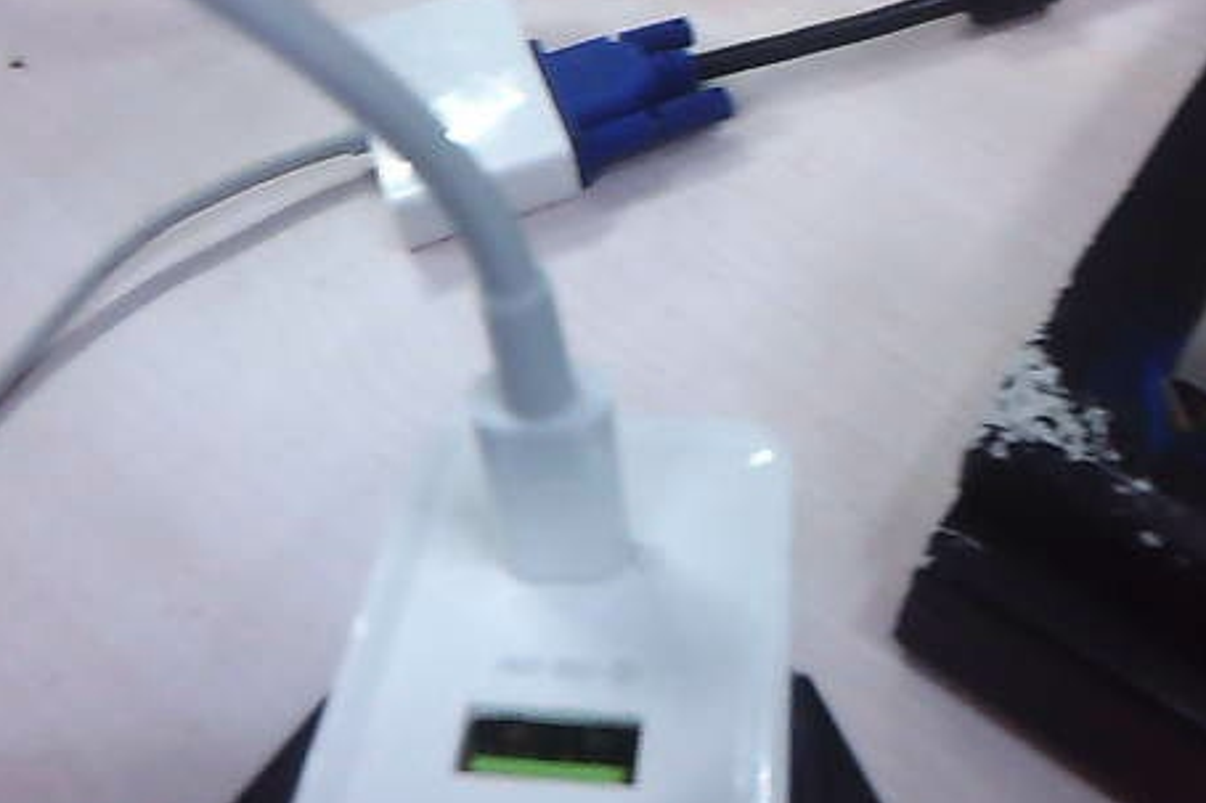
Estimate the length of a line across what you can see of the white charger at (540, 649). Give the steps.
True size ≈ 3.1 cm
Edges: (348, 649), (785, 649)
Size in pixels = 785 − 348 = 437 px
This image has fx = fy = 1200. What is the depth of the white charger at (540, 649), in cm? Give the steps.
Distance from the camera = focal length × true size / size in pixels = 1200 × 3.1 / 437 = 8.5 cm
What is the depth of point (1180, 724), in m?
0.162
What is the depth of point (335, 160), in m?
0.270
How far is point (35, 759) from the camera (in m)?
0.194
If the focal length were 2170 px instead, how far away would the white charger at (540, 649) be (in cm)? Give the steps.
Distance from the camera = focal length × true size / size in pixels = 2170 × 3.1 / 437 = 15.4 cm
